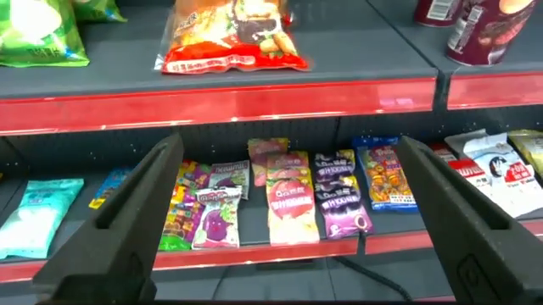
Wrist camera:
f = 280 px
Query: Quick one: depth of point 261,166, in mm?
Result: Point 261,166 sits about 763 mm away.
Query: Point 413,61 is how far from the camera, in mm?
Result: About 355 mm.
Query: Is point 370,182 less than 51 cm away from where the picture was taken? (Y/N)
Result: N
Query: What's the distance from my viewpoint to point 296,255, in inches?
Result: Its depth is about 25.2 in.
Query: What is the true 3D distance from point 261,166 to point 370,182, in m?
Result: Around 0.283 m, point to point.
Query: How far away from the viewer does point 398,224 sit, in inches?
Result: Its depth is about 25.7 in.
